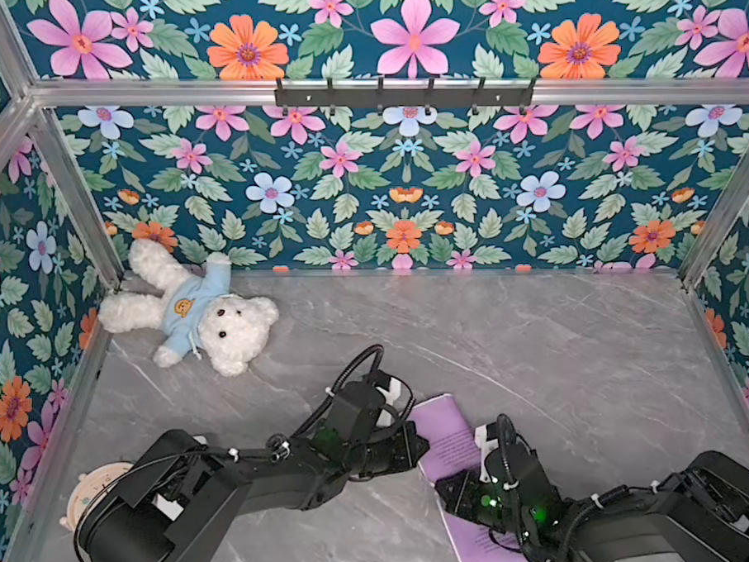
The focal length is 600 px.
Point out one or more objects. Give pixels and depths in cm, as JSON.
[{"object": "black hook rail on frame", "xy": [330, 97], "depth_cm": 93.2}, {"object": "white teddy bear blue shirt", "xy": [196, 310], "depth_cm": 105.5}]
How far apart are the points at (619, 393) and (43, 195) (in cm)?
104.5
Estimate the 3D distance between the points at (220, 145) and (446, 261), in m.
0.496
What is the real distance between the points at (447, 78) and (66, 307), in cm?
78.3
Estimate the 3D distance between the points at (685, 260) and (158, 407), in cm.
106.3
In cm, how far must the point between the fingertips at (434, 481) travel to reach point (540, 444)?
18.7
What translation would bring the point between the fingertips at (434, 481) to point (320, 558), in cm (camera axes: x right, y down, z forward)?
-17.1, 9.5, -6.4
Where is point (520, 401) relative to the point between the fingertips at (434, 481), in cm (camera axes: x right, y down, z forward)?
15.7, -11.2, 9.9
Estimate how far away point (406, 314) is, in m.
1.167
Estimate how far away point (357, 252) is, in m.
1.222
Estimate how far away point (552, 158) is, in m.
1.065
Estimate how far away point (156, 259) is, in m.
1.106
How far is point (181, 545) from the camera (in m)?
0.479
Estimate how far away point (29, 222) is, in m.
0.996
